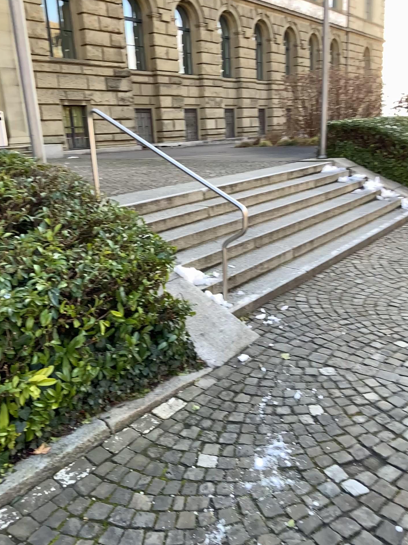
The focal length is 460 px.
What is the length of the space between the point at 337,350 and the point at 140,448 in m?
1.67

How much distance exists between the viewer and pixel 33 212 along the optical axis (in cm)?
305

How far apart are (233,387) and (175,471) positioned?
0.83 m

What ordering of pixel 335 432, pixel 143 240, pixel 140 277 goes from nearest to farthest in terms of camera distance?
1. pixel 335 432
2. pixel 140 277
3. pixel 143 240

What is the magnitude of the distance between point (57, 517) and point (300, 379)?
5.54 feet

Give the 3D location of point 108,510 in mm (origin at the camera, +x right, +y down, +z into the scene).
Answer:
(-428, 1066, 2059)

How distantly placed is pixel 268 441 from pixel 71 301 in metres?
1.32

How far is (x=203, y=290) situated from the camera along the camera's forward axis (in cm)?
397

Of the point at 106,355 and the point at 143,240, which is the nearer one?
the point at 106,355

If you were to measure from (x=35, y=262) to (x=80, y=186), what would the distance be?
1.05m

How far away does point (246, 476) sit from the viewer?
221 centimetres

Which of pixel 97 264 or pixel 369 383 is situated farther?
pixel 369 383

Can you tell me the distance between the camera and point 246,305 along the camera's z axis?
4.11 m

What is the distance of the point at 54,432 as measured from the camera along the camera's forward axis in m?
2.44

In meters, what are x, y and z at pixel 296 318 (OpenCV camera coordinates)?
(0.80, 0.40, 3.97)

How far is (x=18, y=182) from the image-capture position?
3216 mm

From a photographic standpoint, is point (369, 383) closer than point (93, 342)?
No

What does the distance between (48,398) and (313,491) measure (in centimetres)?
137

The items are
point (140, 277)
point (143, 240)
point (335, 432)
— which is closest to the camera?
point (335, 432)

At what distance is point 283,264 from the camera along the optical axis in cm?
498

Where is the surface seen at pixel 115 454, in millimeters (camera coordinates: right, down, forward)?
(-465, 950, 2397)

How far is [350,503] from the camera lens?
2012 mm

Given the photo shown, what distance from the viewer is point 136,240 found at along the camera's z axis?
306cm
